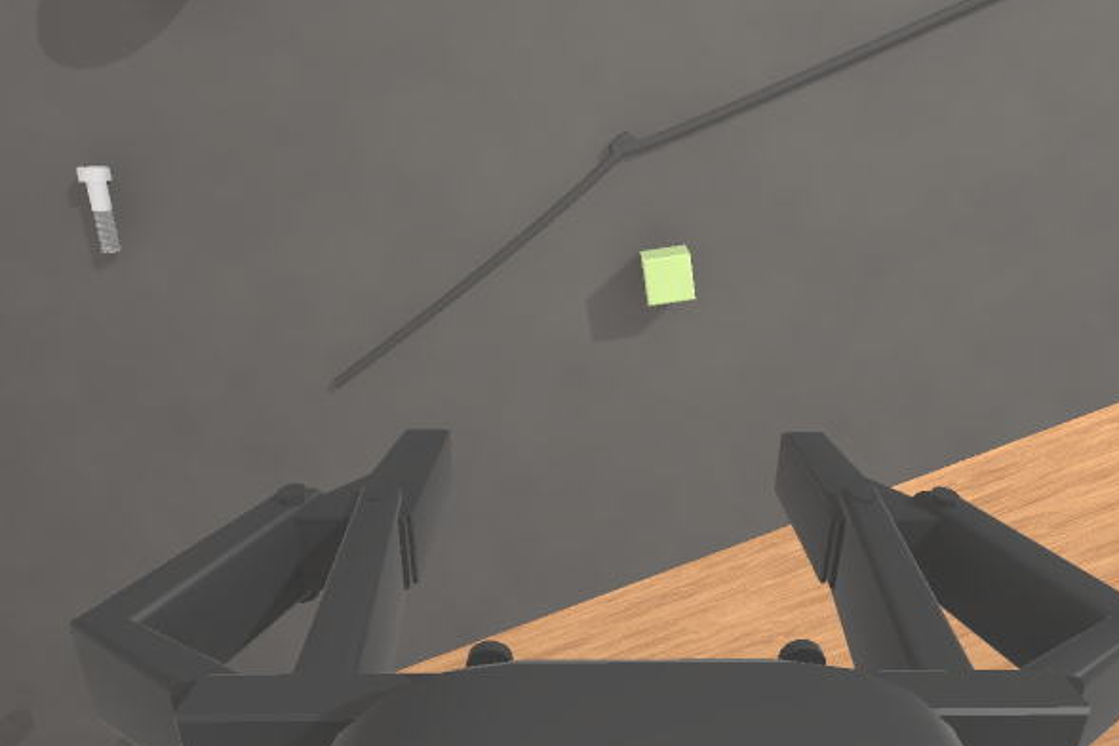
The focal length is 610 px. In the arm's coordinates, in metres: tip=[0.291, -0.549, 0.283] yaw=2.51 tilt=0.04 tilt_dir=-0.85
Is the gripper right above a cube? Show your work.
Cube: pixel (668, 274)
Spot straight below the gripper: (616, 243)
Error right in the picture ~ 0.032 m
Error up in the picture ~ -0.013 m
Picture right, in the arm's axes = (cos(yaw), sin(yaw)) = (cos(2.51), sin(2.51)) = (-0.807, 0.590)
Picture up, in the arm's axes = (-sin(yaw), cos(yaw)) = (-0.590, -0.807)
Move = error right * picture right + error up * picture up = 0.032 * (-0.807, 0.590) + (-0.013) * (-0.590, -0.807) = (-0.018, 0.029) m
Goal = tip + move = (0.291, -0.549) + (-0.018, 0.029) = (0.273, -0.520) m
Distance to move = sqrt((-0.018)**2 + 0.029**2) = 0.034 m
Lined up (within 0.02 m)? 0.034 >= 0.02, so no
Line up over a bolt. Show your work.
Bolt: pixel (101, 204)
Spot straight below the gripper: (616, 243)
Error right in the picture ~ -0.315 m
Error up in the picture ~ 0.016 m
Picture right, in the arm's axes = (cos(yaw), sin(yaw)) = (cos(2.51), sin(2.51)) = (-0.807, 0.590)
Picture up, in the arm's axes = (-sin(yaw), cos(yaw)) = (-0.590, -0.807)
Move = error right * picture right + error up * picture up = -0.315 * (-0.807, 0.590) + 0.016 * (-0.590, -0.807) = (0.245, -0.199) m
Goal = tip + move = (0.291, -0.549) + (0.245, -0.199) = (0.536, -0.748) m
Distance to move = sqrt(0.245**2 + (-0.199)**2) = 0.316 m
Lined up to begin with (within 0.02 m)? 0.316 >= 0.02, so no
